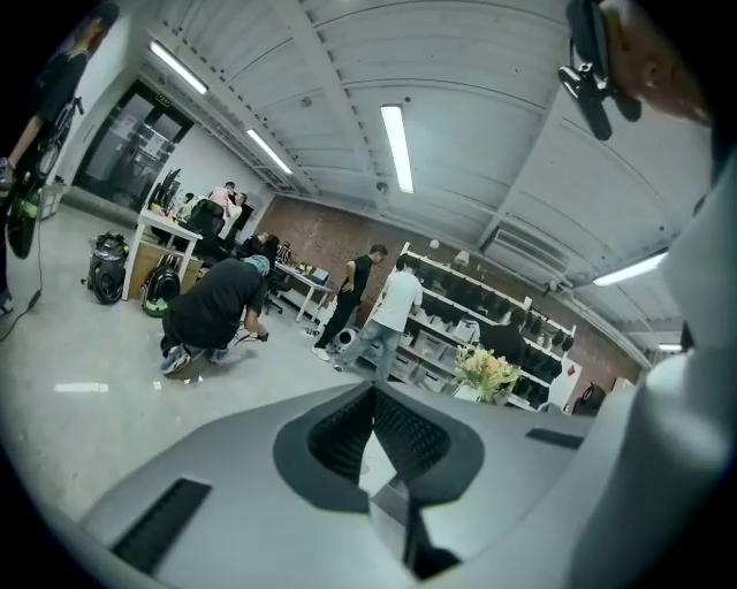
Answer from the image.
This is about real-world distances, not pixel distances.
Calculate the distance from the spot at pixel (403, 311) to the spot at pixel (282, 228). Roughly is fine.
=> 4.1 m
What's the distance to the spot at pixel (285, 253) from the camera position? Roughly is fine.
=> 3.5 m
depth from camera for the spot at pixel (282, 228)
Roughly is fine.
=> 4.3 m
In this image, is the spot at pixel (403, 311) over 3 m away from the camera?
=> no
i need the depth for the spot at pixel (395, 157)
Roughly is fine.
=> 1.7 m
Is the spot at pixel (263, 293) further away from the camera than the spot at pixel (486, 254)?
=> no
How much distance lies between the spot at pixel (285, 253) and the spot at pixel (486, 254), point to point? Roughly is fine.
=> 4.0 m
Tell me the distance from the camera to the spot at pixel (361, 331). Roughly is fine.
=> 2.1 m
